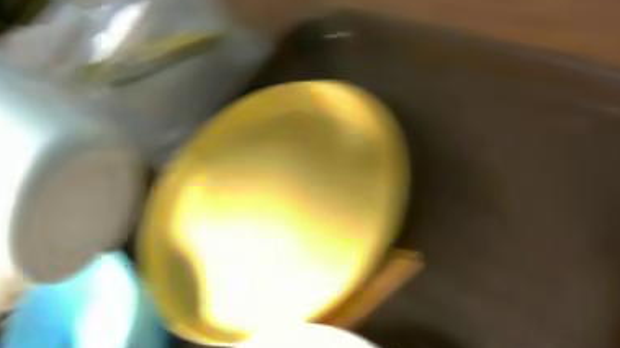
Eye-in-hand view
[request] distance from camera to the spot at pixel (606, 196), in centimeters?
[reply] 26.1 cm.
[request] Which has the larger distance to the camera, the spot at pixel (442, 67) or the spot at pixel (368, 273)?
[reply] The spot at pixel (442, 67).
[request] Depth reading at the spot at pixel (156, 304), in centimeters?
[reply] 33.1 cm.
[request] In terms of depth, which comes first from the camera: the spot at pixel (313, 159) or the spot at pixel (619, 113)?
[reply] The spot at pixel (619, 113).
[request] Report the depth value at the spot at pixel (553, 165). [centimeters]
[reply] 28.1 cm.
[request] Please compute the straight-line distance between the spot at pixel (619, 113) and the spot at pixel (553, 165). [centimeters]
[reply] 3.9 cm.
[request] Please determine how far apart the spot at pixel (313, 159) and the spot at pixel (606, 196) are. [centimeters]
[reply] 16.3 cm.
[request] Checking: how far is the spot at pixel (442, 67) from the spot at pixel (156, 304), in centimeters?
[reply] 23.6 cm.
